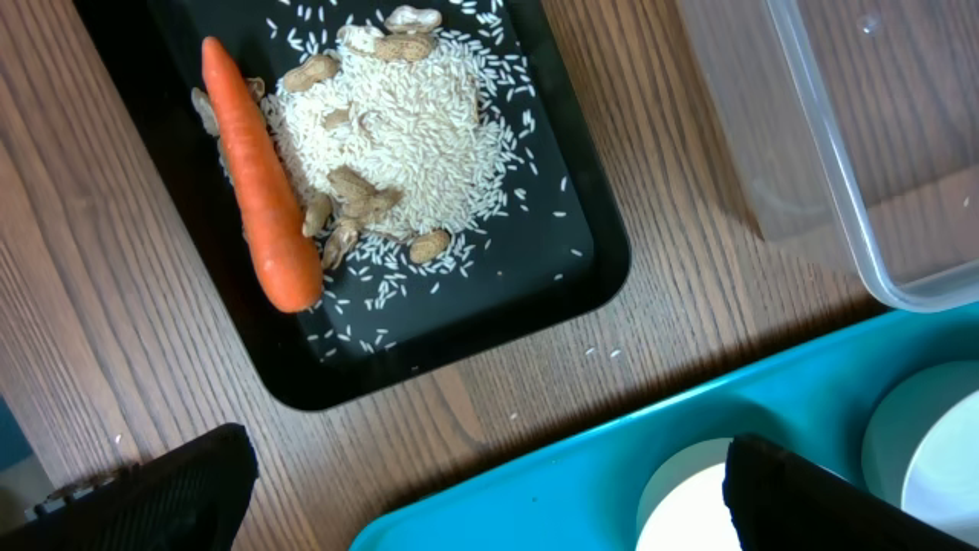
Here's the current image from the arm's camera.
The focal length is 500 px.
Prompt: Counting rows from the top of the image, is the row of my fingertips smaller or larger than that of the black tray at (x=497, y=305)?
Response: The row number is larger for the fingertips.

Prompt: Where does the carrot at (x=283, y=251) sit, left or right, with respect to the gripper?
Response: Left, judging by the image.

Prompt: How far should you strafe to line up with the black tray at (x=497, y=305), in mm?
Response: Close to 4 mm right.

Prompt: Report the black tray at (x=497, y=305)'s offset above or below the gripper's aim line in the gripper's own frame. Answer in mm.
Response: It's 60 mm down in the gripper's frame.

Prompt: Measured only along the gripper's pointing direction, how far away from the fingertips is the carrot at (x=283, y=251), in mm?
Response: The carrot at (x=283, y=251) is 149 mm ahead.

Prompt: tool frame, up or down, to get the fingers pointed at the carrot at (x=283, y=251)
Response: The gripper should go down.

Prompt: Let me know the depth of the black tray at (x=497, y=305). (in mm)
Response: 268 mm, roughly.

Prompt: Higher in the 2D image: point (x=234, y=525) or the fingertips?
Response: In the 2D image, the fingertips appear higher than point (x=234, y=525).

